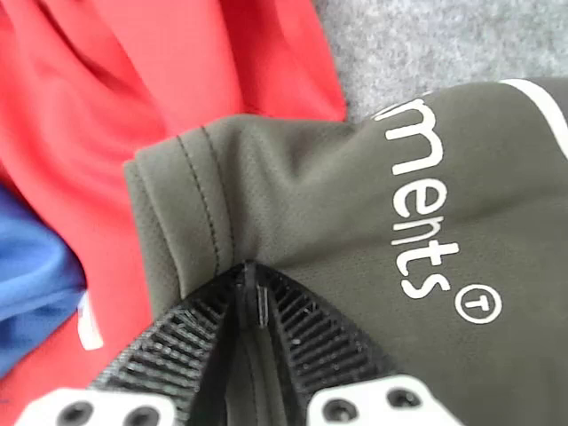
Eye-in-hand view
- For this image, determine the depth of the point at 322,307.
A) 33.7 inches B) 8.2 inches C) 16.6 inches D) 4.0 inches
- D
- How far is it from the point at 6,23 over to the point at 322,307?
A) 55.3 inches B) 11.8 inches C) 5.4 inches D) 25.5 inches
- C
- Farther one, the point at 453,71 or the point at 162,346?
A) the point at 162,346 B) the point at 453,71
- B
- What's the depth of the point at 6,23 in this frame?
A) 5.2 inches B) 0.7 inches C) 2.7 inches D) 1.4 inches
- A
- Of the two, the point at 297,343 and the point at 113,82, which one is farther back?
A) the point at 297,343 B) the point at 113,82
- B
- Can you tell how far the point at 517,54 is from the camera?
A) 3.2 inches B) 5.2 inches C) 1.9 inches
- B
- Could you work out the distance between the point at 453,71 and the point at 297,343?
A) 2.6 inches B) 4.0 inches
- B
